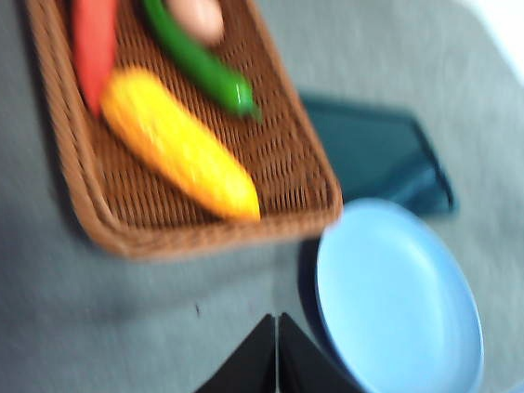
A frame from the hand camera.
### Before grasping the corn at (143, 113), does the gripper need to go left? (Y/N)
Y

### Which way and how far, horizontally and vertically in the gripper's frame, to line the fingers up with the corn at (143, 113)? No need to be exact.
9 cm to the left and 4 cm up

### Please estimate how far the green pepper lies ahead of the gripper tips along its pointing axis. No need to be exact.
About 27 cm

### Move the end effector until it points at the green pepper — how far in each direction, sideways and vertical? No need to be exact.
5 cm to the left and 6 cm up

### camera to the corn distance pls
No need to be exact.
About 28 cm

